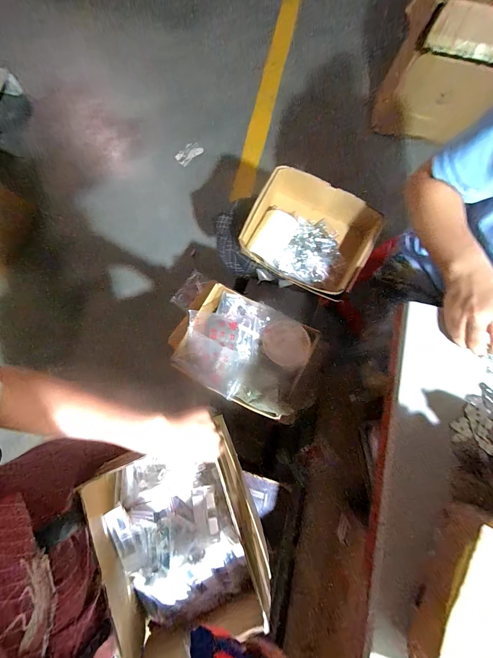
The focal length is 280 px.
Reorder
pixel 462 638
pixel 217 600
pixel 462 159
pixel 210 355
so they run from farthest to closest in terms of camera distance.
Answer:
1. pixel 210 355
2. pixel 217 600
3. pixel 462 159
4. pixel 462 638

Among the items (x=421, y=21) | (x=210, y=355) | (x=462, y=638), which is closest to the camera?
(x=462, y=638)

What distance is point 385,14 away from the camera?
48.10 inches

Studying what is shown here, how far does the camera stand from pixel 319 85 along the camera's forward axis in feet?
4.913

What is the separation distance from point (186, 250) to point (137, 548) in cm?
115.7

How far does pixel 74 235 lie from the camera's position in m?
1.343

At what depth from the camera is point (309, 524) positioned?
0.630 metres

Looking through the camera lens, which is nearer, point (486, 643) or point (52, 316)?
point (486, 643)

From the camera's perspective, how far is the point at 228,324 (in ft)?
2.289

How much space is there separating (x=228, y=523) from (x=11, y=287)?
143.2 cm

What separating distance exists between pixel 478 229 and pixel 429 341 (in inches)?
9.18

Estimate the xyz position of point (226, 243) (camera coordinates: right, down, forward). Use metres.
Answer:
(-0.057, -0.239, 0.774)

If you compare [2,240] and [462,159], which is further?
[2,240]

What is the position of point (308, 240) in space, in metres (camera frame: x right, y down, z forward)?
(0.159, -0.228, 0.713)

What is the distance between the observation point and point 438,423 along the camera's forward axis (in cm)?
42.3

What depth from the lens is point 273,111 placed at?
167.5cm

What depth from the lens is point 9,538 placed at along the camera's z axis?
9.54 inches

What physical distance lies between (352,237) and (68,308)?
1.345 m

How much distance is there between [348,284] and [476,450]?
1.249 ft

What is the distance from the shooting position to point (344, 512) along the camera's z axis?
0.614 metres

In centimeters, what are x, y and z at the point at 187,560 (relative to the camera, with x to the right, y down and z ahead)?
(-10.3, 40.6, 48.6)

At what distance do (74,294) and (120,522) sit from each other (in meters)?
1.215
